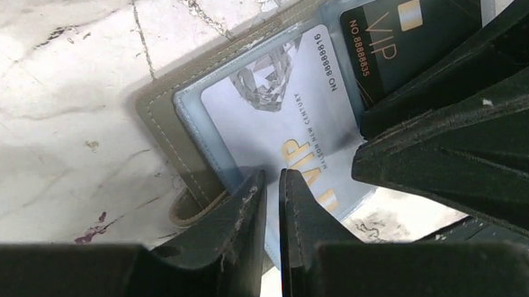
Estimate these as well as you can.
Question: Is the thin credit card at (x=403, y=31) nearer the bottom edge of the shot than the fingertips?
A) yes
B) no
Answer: B

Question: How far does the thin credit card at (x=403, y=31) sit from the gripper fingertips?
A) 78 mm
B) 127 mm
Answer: A

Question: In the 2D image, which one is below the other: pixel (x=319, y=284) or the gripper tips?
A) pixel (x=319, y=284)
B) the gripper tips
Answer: A

